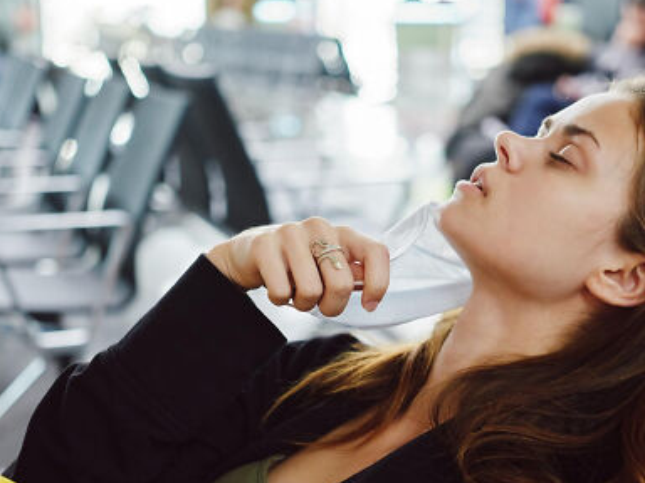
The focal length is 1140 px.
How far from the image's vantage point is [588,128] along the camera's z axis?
115 centimetres

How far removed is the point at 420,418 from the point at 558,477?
231mm

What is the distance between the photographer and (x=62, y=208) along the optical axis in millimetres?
4385

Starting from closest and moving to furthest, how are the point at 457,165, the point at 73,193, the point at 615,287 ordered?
the point at 615,287 < the point at 73,193 < the point at 457,165

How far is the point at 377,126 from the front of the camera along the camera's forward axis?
1105 cm

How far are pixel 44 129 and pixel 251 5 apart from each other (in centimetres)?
1652

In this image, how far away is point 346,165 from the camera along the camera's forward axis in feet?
27.1

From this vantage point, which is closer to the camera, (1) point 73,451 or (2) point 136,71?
(1) point 73,451

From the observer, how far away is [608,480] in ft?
3.39

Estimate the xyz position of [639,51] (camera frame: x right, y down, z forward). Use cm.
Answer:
(159, -96, 572)

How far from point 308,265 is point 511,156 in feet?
0.79

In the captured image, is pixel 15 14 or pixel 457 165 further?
pixel 15 14

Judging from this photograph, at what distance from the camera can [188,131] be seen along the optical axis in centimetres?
427

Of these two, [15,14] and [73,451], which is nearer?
[73,451]

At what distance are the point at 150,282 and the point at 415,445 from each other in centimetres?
388

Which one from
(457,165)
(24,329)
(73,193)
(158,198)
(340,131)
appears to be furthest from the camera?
(340,131)

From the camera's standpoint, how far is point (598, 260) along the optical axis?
1.15 meters

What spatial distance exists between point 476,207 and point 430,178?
22.0 ft

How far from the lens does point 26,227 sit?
3185 millimetres

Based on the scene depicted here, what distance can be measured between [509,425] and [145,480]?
1.41 feet

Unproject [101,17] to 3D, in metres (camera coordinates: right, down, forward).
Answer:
(-3.70, -3.76, 19.63)

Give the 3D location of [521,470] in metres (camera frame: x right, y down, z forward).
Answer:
(0.18, 0.21, 1.03)

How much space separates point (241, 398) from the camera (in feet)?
4.60
